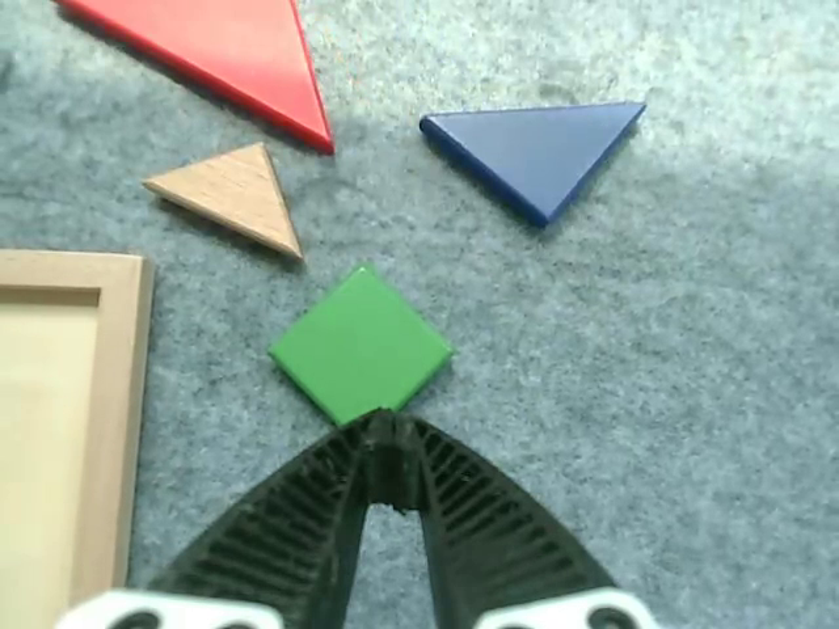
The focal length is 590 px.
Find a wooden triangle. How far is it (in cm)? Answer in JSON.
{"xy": [231, 189], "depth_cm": 16.1}
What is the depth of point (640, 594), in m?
0.162
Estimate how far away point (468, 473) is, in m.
0.107
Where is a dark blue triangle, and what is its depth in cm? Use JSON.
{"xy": [534, 156], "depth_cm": 16.9}
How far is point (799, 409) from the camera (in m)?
0.173
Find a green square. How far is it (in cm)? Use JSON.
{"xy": [359, 353], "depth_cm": 15.6}
